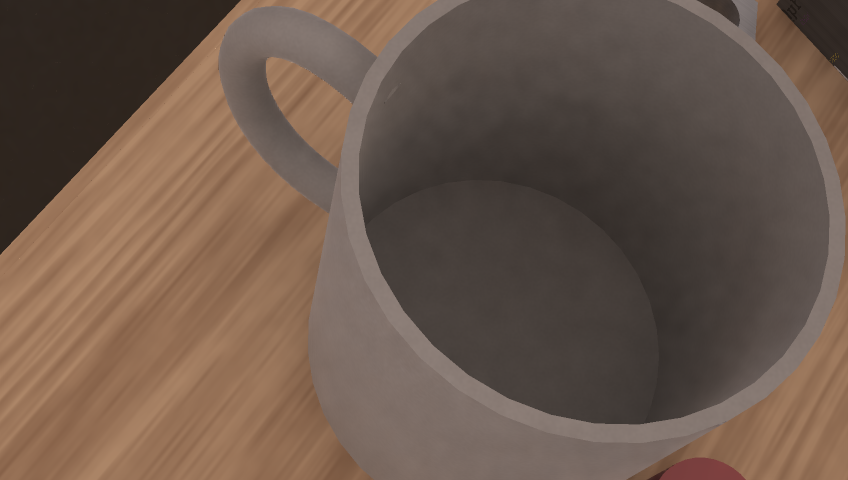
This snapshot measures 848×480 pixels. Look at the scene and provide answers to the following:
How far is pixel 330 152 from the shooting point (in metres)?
0.30

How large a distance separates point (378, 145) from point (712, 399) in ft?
0.28

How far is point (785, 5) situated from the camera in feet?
1.11

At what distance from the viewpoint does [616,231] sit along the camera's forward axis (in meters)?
0.30

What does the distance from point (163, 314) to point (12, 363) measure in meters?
0.04

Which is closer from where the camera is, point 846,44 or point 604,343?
point 604,343

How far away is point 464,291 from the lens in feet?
0.95

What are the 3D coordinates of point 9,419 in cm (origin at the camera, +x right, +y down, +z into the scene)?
(-9.4, 4.1, 26.7)

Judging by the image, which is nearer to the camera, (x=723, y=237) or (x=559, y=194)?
(x=723, y=237)

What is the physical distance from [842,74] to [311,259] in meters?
0.16

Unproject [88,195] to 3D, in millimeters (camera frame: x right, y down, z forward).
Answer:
(-82, -11, 289)

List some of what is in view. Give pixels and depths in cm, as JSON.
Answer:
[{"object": "mug", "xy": [549, 230], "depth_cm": 30.0}]

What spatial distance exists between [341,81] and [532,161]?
0.08 meters

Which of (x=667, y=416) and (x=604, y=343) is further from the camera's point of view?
(x=604, y=343)

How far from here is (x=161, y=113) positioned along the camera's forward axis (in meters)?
0.30

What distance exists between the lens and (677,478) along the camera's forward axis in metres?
0.24

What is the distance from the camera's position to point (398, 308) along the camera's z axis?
0.623ft

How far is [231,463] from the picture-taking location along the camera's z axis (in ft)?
0.89
